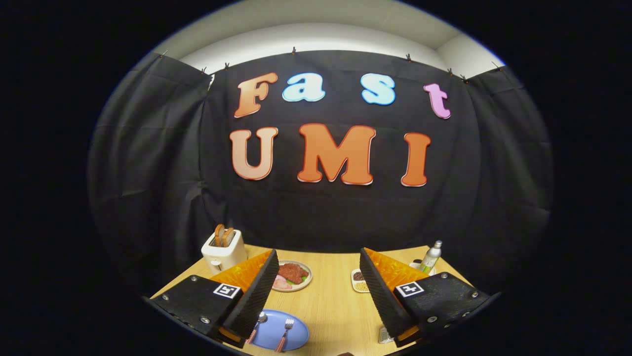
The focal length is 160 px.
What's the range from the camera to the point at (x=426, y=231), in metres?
0.757 metres
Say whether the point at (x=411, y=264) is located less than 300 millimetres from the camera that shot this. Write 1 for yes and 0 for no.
0
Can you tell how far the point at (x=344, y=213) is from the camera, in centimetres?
79.6 centimetres
